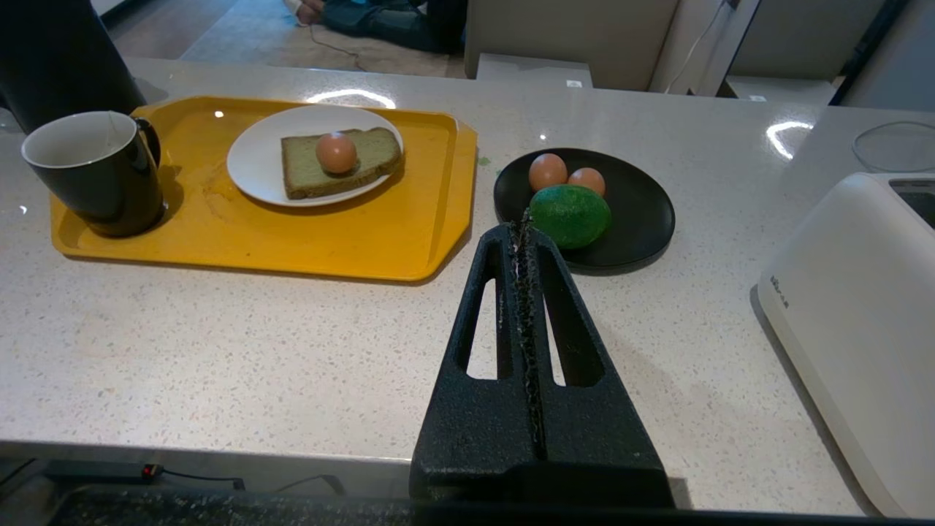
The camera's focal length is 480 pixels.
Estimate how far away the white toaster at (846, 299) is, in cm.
35.6
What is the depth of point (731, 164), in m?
0.628
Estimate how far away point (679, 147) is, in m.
0.647
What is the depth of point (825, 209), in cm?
37.1
